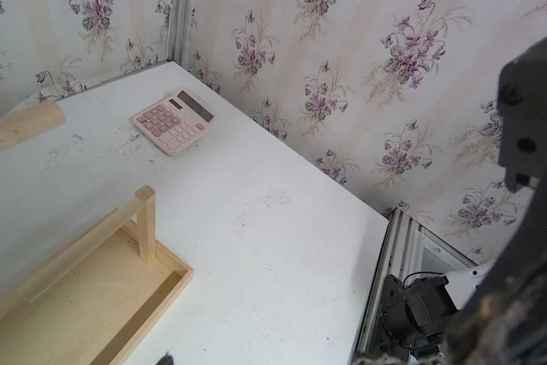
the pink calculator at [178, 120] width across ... 0.148m
